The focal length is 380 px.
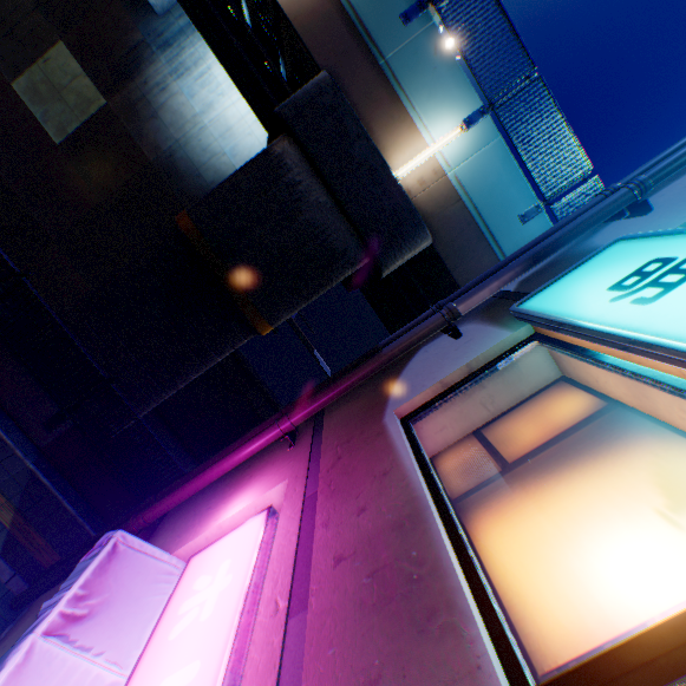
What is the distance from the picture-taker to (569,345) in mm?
3273

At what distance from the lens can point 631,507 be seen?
2.34m

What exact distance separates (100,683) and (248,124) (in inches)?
731

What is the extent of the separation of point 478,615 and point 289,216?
25.8 ft

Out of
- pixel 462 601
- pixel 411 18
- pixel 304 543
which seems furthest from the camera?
pixel 411 18

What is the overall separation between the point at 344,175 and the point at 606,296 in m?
6.21

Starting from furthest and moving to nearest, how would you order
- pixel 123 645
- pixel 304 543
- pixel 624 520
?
pixel 123 645, pixel 304 543, pixel 624 520

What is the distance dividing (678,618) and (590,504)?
1228mm

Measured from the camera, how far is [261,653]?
7.16 feet

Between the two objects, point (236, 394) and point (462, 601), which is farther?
point (236, 394)

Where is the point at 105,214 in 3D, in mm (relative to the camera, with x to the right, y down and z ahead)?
(-11075, -5992, 17194)

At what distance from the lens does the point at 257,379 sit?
20.9 m

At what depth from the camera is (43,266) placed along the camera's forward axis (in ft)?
57.7

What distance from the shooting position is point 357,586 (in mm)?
2194

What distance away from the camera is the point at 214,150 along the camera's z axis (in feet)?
55.1

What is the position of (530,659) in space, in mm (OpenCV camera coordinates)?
(953, 1614, 1968)

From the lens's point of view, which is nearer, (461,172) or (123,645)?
(123,645)

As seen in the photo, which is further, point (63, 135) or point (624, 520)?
point (63, 135)

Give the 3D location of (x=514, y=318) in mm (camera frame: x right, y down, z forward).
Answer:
(1856, -270, 4179)

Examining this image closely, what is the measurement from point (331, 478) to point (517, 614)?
176 centimetres

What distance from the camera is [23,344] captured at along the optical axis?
7.50m

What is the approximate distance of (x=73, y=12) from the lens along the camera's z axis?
15.6 meters

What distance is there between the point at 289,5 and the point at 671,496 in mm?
10557
